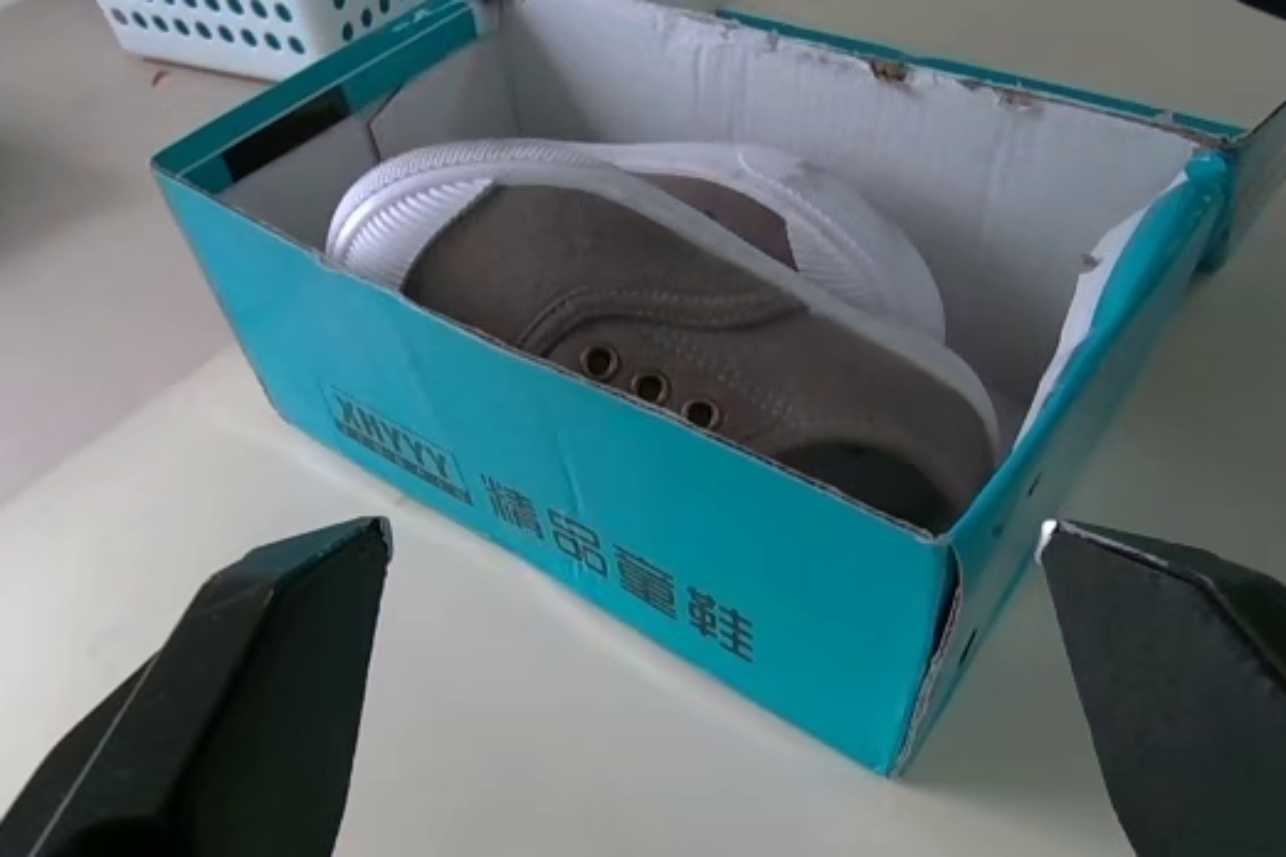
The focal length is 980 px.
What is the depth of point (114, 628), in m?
0.260
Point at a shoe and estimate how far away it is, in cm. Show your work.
Location: (655, 280)
Edge pixels: (424, 150), (990, 404)
Span in pixels = sqrt((990 - 424)^2 + (404 - 150)^2) = 620 px
Real span ≈ 13.9 cm
Depth = focal length * real span / span in pixels = 980 * 13.9 / 620 = 22.0 cm
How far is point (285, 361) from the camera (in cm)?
25.5
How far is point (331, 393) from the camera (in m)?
0.251
